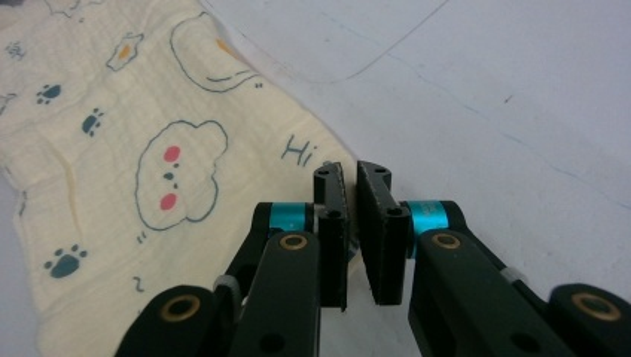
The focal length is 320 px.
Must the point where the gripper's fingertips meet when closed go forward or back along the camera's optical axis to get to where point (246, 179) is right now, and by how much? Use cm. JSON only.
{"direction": "forward", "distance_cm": 2.8}

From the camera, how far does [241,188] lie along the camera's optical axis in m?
0.139

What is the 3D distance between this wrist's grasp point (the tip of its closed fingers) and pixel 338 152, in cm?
2.6

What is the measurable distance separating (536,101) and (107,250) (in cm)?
19.0

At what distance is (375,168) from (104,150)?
0.148 meters

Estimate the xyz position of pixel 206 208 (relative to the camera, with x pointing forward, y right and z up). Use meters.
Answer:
(0.139, -0.047, -0.013)

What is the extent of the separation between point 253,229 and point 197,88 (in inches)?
4.50

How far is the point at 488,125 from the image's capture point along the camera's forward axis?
0.124 metres

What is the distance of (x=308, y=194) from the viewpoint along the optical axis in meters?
0.112

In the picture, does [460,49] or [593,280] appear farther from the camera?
[460,49]

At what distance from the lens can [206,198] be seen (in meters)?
0.141

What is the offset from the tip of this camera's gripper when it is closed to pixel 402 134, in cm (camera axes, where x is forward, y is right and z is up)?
(1.9, 2.7, 2.4)

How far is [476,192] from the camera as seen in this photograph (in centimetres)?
11.6

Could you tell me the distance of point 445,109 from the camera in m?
0.131

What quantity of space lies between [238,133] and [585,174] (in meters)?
0.136

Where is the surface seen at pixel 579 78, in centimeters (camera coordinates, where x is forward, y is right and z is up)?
(12.2, 10.1, 3.8)

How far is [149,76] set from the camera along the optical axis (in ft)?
0.602

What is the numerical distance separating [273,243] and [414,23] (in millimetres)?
131

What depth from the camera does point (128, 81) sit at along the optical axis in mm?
187

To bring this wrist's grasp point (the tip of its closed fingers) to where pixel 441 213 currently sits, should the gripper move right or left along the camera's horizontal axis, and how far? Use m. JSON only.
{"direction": "right", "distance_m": 0.023}

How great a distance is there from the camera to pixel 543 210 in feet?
0.355

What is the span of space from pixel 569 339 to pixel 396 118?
0.098 metres

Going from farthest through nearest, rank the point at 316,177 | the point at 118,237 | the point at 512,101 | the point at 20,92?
1. the point at 20,92
2. the point at 118,237
3. the point at 512,101
4. the point at 316,177

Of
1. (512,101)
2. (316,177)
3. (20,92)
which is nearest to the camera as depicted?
(316,177)

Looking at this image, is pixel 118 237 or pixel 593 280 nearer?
pixel 593 280

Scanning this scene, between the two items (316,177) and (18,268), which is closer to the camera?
(316,177)

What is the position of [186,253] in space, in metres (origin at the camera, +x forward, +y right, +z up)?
(0.133, -0.053, -0.031)
